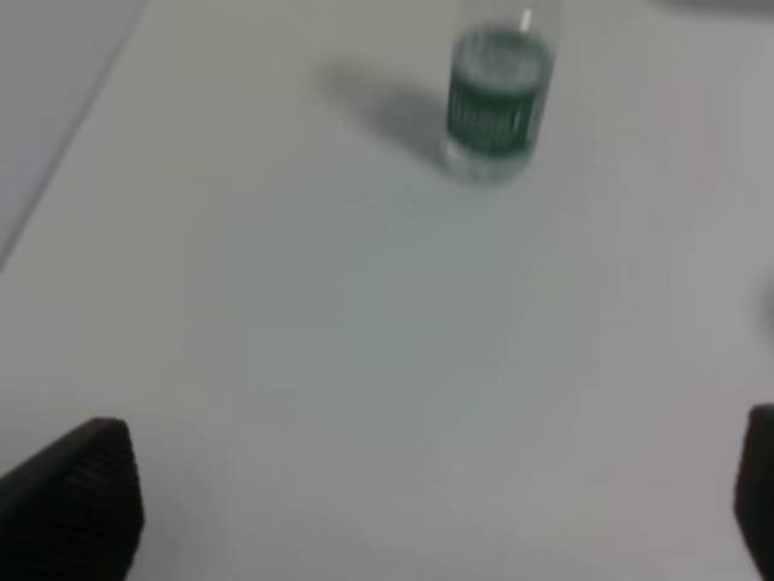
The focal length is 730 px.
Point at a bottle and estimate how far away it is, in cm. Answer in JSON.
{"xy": [506, 41], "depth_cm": 38.9}
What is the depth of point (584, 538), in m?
0.323
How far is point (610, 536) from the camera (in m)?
0.323
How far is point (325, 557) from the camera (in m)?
0.314
